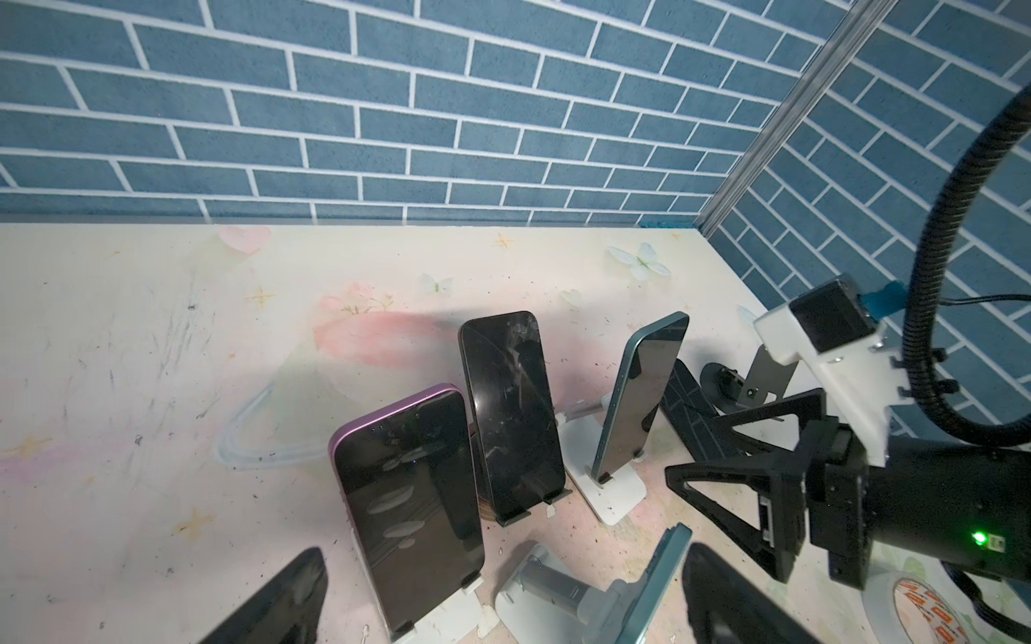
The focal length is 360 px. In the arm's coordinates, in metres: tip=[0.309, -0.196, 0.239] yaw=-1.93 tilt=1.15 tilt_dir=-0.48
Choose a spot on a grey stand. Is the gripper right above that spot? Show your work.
Grey stand: pixel (549, 585)
Going straight down, the gripper lands at: (420, 620)
Error right in the picture ≈ 0.090 m
Error up in the picture ≈ 0.020 m
Picture right, in the arm's axes = (cos(yaw), sin(yaw)) = (cos(-1.93), sin(-1.93)) = (-0.352, -0.936)
Picture up, in the arm's axes = (-sin(yaw), cos(yaw)) = (0.936, -0.352)
Move = error right × picture right + error up × picture up = 0.090 × (-0.352, -0.936) + 0.020 × (0.936, -0.352) = (-0.013, -0.091) m
Target = tip + move = (0.309, -0.196) + (-0.013, -0.091) = (0.296, -0.287) m
Distance to move = √((-0.013)² + (-0.091)²) = 0.092 m
Lined up (within 0.02 m)? 0.092 ≥ 0.02, so no
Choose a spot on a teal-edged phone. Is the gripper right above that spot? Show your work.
Teal-edged phone: pixel (663, 580)
Going straight down, the gripper lands at: (420, 620)
Error right in the picture ≈ 0.102 m
Error up in the picture ≈ 0.008 m
Picture right, in the arm's axes = (cos(yaw), sin(yaw)) = (cos(-1.93), sin(-1.93)) = (-0.352, -0.936)
Picture up, in the arm's axes = (-sin(yaw), cos(yaw)) = (0.936, -0.352)
Move = error right × picture right + error up × picture up = 0.102 × (-0.352, -0.936) + 0.008 × (0.936, -0.352) = (-0.028, -0.098) m
Target = tip + move = (0.309, -0.196) + (-0.028, -0.098) = (0.281, -0.294) m
Distance to move = √((-0.028)² + (-0.098)²) = 0.102 m
Lined up (within 0.02 m)? 0.102 ≥ 0.02, so no
